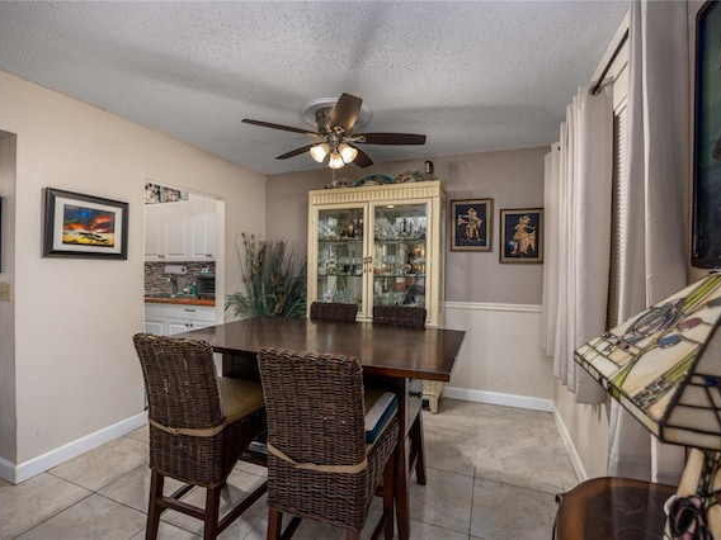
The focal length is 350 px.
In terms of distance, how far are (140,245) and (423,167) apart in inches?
105

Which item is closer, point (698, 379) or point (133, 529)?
point (698, 379)

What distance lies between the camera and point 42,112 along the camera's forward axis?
212cm

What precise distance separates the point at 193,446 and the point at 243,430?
0.71ft

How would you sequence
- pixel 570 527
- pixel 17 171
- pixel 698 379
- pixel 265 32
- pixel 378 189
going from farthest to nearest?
pixel 378 189, pixel 17 171, pixel 265 32, pixel 570 527, pixel 698 379

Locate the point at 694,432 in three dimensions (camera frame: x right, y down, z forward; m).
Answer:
(0.40, 0.19, 0.42)

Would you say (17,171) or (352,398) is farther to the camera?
(17,171)

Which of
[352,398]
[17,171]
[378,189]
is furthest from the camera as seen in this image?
[378,189]

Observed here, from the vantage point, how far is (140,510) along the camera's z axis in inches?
72.1

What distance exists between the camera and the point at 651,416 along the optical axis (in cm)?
45

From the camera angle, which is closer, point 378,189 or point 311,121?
point 311,121

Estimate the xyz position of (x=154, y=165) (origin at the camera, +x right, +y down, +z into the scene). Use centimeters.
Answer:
(-170, -86, 282)

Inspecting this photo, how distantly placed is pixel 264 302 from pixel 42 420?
189 cm

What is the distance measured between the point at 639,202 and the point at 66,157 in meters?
3.11

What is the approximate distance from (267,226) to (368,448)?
10.9ft

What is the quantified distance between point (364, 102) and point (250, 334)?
5.45ft

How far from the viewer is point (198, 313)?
370cm

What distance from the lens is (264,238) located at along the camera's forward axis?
418cm

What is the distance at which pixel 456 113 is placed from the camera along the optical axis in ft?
8.23

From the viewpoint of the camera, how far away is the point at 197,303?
3.66 metres

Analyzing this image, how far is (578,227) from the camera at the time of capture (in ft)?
5.79

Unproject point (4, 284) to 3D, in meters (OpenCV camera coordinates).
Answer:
(-2.17, 0.09, 2.06)

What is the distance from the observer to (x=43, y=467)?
2.14m
